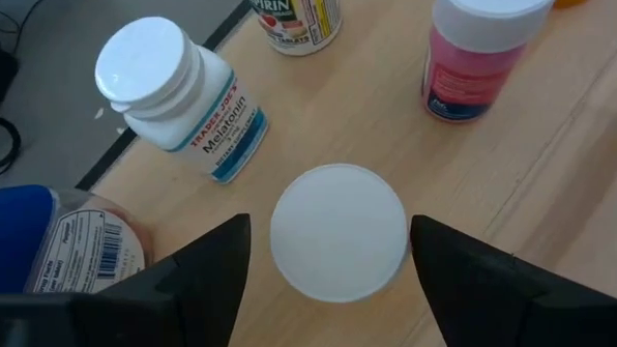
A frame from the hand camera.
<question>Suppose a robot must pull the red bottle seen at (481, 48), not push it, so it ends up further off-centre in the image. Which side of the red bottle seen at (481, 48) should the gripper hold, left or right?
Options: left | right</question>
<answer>right</answer>
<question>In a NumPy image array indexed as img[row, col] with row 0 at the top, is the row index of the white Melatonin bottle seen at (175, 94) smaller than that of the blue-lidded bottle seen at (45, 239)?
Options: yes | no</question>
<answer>yes</answer>
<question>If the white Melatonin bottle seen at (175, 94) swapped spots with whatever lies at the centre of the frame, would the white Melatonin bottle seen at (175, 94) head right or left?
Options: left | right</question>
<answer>right</answer>
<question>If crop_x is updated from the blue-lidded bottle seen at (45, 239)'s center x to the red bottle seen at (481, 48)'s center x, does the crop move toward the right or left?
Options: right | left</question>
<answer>right</answer>
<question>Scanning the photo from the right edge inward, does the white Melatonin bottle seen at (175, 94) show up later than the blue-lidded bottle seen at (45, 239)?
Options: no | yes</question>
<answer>no</answer>
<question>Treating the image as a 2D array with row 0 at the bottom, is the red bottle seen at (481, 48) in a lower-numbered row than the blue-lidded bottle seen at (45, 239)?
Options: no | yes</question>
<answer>no</answer>
